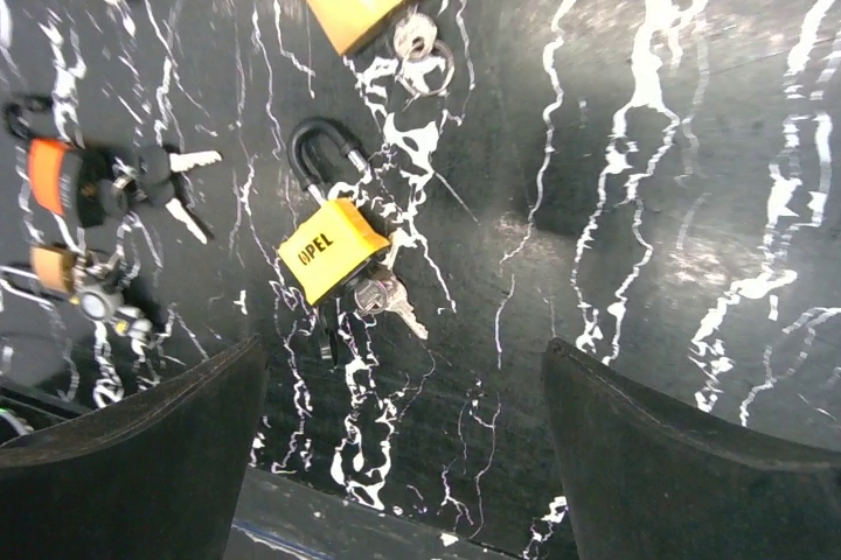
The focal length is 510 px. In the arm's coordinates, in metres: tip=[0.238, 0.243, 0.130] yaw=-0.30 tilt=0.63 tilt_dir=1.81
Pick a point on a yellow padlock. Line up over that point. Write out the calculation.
Yellow padlock: pixel (333, 245)
Spot straight below the gripper: (484, 249)
Offset right in the picture ≈ -0.068 m
Offset up in the picture ≈ 0.003 m
Picture right, in the arm's axes = (cos(yaw), sin(yaw)) = (cos(-0.30), sin(-0.30)) = (0.955, -0.296)
Picture up, in the arm's axes = (-sin(yaw), cos(yaw)) = (0.296, 0.955)
Move = offset right × picture right + offset up × picture up = -0.068 × (0.955, -0.296) + 0.003 × (0.296, 0.955) = (-0.064, 0.023) m
Target = tip + move = (0.238, 0.243) + (-0.064, 0.023) = (0.174, 0.266) m
Length of the move = √((-0.064)² + 0.023²) = 0.068 m
Lined up before the move (within 0.02 m)? 0.068 ≥ 0.02, so no
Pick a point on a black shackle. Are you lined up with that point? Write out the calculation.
Black shackle: pixel (315, 125)
Spot straight below the gripper: (484, 249)
Offset right in the picture ≈ -0.085 m
Offset up in the picture ≈ 0.058 m
Picture right, in the arm's axes = (cos(yaw), sin(yaw)) = (cos(-0.30), sin(-0.30)) = (0.955, -0.296)
Picture up, in the arm's axes = (-sin(yaw), cos(yaw)) = (0.296, 0.955)
Move = offset right × picture right + offset up × picture up = -0.085 × (0.955, -0.296) + 0.058 × (0.296, 0.955) = (-0.064, 0.081) m
Target = tip + move = (0.238, 0.243) + (-0.064, 0.081) = (0.174, 0.324) m
Length of the move = √((-0.064)² + 0.081²) = 0.103 m
Lined up (within 0.02 m)? 0.103 ≥ 0.02, so no
